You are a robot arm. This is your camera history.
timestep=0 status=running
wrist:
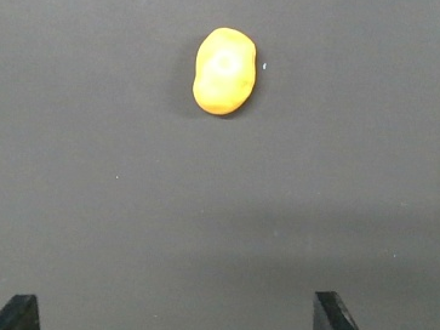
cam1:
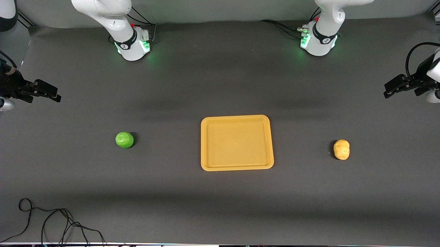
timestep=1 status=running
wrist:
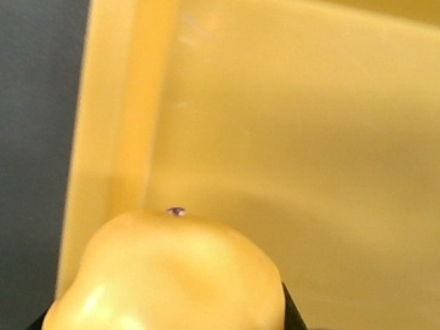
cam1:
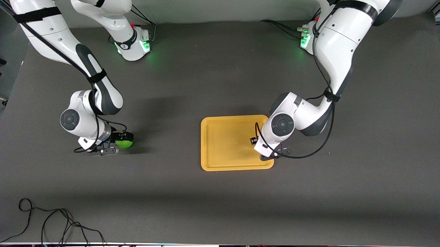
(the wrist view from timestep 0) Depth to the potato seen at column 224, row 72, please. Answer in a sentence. The camera is 0.496 m from the potato seen at column 224, row 72.
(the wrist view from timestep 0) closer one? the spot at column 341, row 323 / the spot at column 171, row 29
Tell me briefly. The spot at column 341, row 323 is closer.
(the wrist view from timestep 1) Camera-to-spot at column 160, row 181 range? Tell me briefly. It's roughly 0.189 m from the lens.
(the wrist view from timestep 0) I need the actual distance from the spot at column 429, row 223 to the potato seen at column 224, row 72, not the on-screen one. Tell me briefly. About 0.311 m, straight-line.
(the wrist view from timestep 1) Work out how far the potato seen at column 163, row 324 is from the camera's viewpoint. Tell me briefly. About 0.110 m from the camera.
